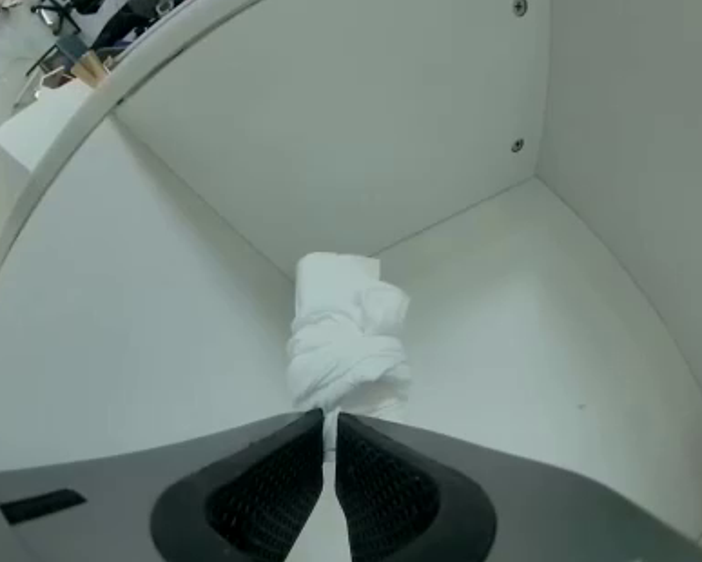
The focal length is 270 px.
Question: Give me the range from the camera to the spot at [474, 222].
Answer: 28.6 cm

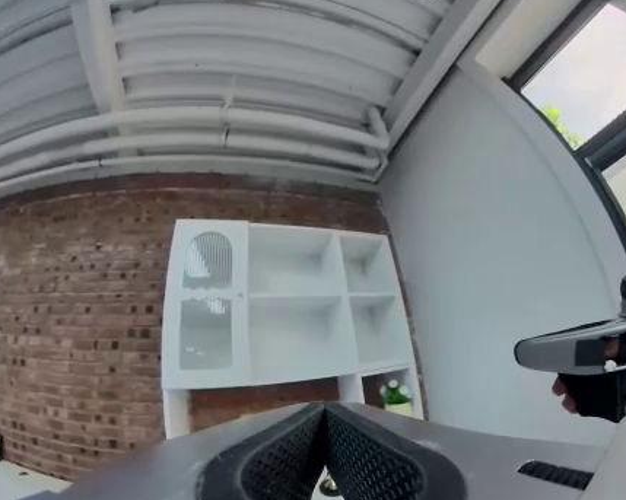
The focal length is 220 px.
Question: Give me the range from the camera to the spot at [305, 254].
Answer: 122.7 cm

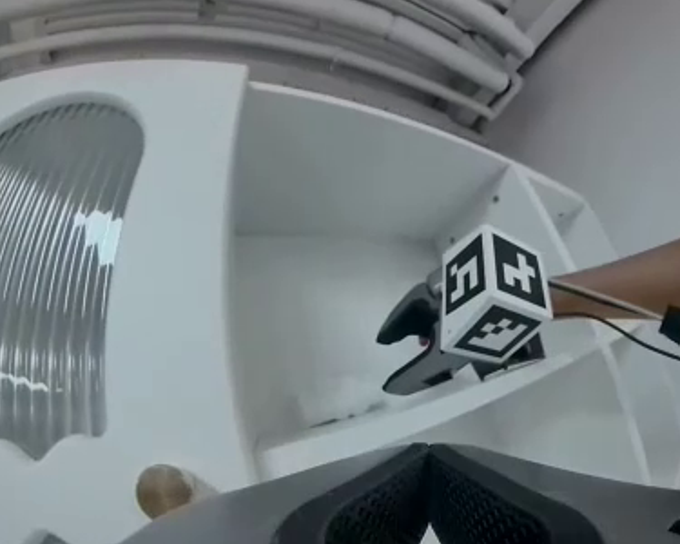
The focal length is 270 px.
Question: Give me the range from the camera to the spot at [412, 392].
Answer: 25.7 cm

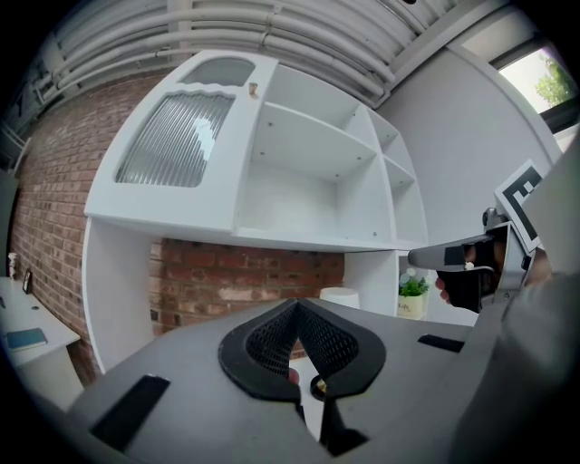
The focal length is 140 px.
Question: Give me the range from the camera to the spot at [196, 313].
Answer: 38.5 cm

